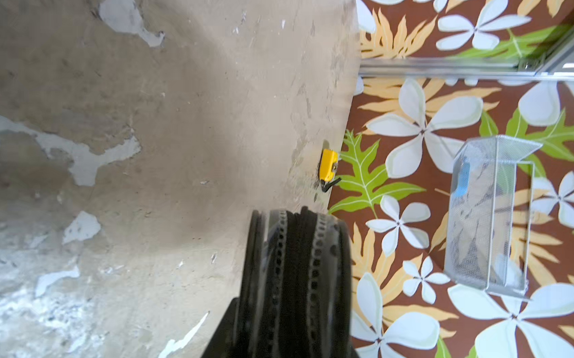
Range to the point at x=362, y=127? Around 0.675 m.
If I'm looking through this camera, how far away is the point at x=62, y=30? Around 0.087 m.
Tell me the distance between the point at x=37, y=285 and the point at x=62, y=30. Around 0.100 m.
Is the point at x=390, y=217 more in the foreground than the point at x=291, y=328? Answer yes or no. No.
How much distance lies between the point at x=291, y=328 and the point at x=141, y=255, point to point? Around 0.116 m.
